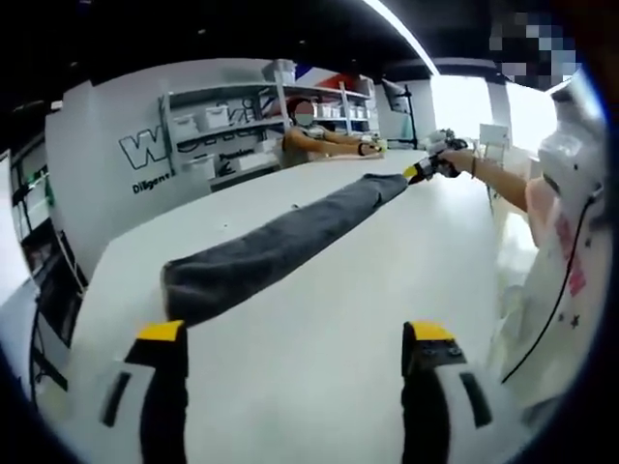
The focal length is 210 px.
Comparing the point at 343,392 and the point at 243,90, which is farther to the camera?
the point at 243,90

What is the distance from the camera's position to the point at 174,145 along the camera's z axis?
1.738m

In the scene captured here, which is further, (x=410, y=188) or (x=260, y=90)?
(x=260, y=90)

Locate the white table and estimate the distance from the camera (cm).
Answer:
(318,357), 17.1 cm

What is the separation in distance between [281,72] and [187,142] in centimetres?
192.7

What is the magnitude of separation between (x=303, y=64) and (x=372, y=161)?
4275 mm

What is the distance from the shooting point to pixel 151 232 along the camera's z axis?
0.618m

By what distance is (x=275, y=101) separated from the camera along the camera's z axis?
3.173 meters

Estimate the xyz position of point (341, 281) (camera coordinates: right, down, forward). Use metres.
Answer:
(0.050, 0.067, 0.269)

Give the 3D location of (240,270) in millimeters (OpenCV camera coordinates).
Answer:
(-95, 55, 284)

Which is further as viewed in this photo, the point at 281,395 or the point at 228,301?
the point at 228,301

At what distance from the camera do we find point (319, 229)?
1.267 ft

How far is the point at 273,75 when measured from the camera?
2659mm

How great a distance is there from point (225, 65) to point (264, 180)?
123.86 inches

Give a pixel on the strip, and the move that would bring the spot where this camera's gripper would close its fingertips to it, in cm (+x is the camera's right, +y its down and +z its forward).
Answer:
[363,199], offset (14.7, -13.2, 36.7)

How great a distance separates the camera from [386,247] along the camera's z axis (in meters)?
0.322

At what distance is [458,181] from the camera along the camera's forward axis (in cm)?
62.5

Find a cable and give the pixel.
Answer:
(560, 295)

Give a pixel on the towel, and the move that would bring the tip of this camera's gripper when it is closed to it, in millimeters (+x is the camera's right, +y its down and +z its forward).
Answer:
(280,242), offset (-41, -33, 243)

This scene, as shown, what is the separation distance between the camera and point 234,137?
116.21 inches

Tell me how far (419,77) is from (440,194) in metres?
6.630
